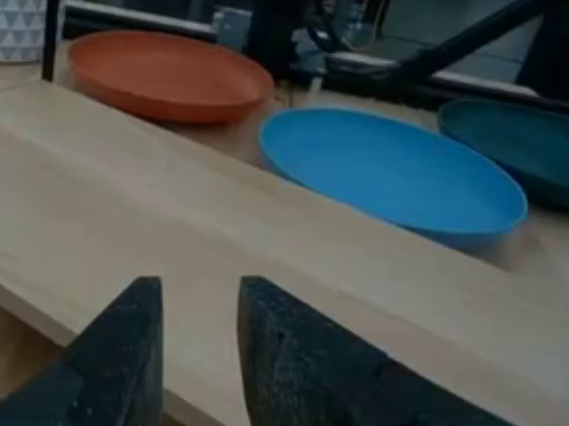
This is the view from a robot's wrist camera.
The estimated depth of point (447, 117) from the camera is 66 centimetres.
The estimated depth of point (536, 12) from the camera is 72 centimetres.
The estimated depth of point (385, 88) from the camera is 73 centimetres.
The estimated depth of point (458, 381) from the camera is 29 centimetres.
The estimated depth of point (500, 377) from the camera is 30 centimetres.
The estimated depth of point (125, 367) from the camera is 7 centimetres.
